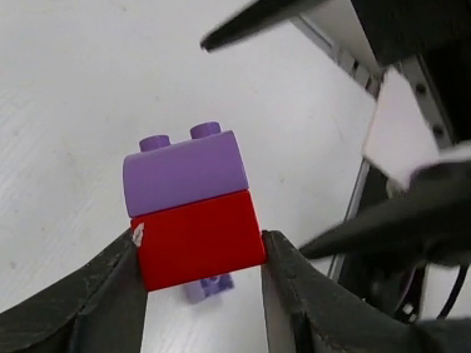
Measured end to end, the red lego at (207, 238) is approximately 3.1 centimeters.
The red lego at (207, 238) sits 12.4 centimeters from the camera.
The longest side of the purple brick at (198, 169) is approximately 3.1 centimeters.
A straight line from the red lego at (207, 238) to the purple brick at (198, 169) would be 1.8 centimeters long.
The z-distance from the camera to the purple brick at (198, 169) is 12.7 centimeters.
To grasp the purple brick at (198, 169), the gripper must open about 1.6 centimeters.
